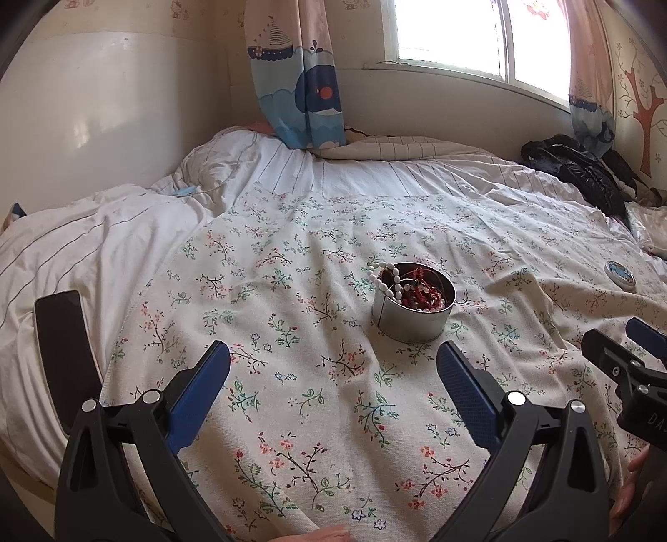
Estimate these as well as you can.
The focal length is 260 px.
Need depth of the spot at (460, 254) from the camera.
roughly 39.7 cm
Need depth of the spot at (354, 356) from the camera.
roughly 24.9 cm
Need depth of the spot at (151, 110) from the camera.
roughly 55.3 cm
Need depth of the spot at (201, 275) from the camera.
roughly 34.5 cm
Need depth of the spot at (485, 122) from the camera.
roughly 91.4 cm
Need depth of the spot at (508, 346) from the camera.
roughly 25.2 cm
